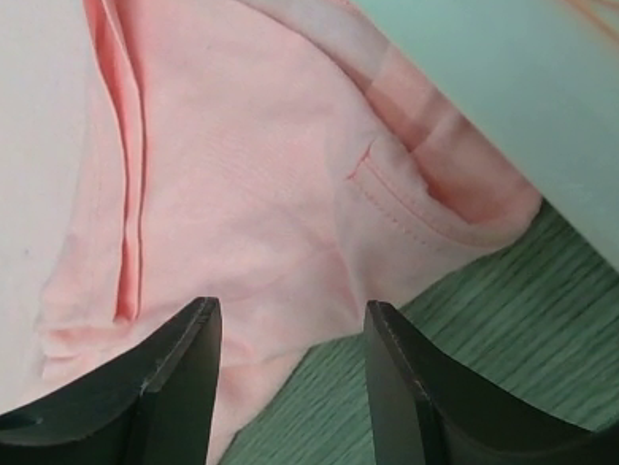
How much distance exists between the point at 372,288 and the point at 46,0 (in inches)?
8.92

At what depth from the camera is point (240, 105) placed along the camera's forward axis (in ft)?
0.737

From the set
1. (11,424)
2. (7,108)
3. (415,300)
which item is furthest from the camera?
(7,108)

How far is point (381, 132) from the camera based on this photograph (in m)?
0.168

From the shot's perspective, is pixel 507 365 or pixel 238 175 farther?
pixel 238 175

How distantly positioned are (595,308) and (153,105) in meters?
0.182

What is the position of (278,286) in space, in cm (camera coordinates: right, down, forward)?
(-1.1, 1.8, 21.2)

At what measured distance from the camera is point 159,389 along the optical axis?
0.297ft

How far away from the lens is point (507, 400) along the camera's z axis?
8.9 centimetres

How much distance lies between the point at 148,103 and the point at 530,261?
0.165 m

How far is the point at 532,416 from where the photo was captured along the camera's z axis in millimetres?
82

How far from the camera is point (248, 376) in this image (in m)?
0.225

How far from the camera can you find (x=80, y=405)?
0.083 metres

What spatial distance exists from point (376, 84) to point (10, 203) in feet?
0.736

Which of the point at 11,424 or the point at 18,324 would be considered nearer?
the point at 11,424

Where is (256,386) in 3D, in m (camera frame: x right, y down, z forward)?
(-0.019, 0.056, 0.224)

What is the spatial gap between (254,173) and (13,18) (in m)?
0.184

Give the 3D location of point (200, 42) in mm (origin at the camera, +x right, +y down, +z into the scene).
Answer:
(-41, -72, 236)

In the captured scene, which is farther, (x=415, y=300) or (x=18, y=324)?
(x=18, y=324)

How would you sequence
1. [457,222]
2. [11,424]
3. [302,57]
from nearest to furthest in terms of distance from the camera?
[11,424]
[457,222]
[302,57]

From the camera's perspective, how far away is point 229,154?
0.229 metres

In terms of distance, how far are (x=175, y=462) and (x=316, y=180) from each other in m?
0.121

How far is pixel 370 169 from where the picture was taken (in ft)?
0.540
